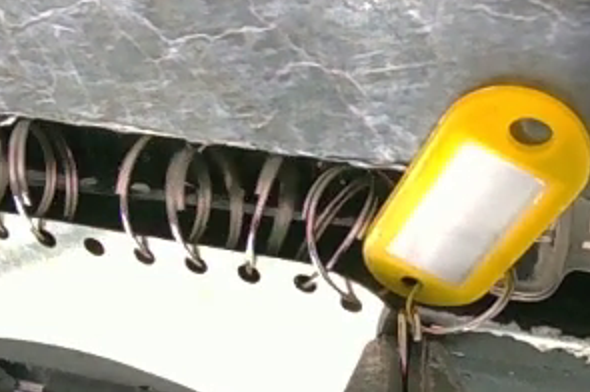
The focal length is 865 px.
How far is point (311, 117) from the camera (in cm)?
12.9
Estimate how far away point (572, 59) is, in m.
0.112
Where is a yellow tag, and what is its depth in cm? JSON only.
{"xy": [480, 195], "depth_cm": 12.2}
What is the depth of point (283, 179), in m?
0.147
